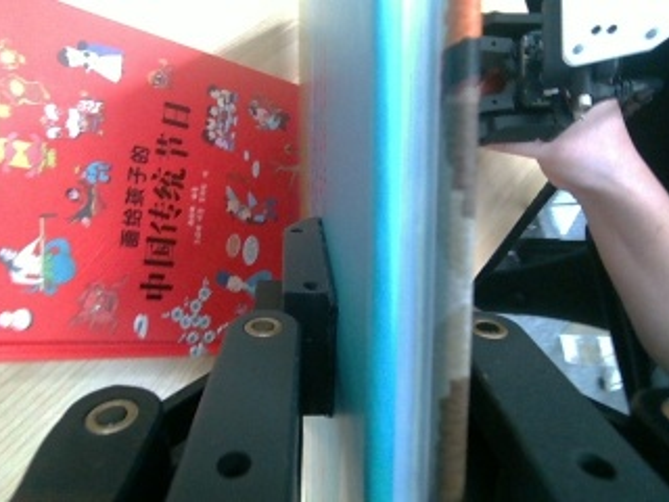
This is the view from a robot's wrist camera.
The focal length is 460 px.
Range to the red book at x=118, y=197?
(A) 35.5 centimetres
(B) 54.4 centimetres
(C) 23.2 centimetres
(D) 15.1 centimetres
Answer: C
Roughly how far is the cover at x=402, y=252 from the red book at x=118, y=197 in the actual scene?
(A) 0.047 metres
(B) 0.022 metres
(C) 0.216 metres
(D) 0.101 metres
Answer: C
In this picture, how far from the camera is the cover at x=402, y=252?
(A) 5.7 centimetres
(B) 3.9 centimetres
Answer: A
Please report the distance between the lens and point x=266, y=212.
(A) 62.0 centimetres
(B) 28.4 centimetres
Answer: B
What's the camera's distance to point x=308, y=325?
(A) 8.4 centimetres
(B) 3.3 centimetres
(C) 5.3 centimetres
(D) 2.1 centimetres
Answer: A
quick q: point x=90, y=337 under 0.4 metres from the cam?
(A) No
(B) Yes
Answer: B
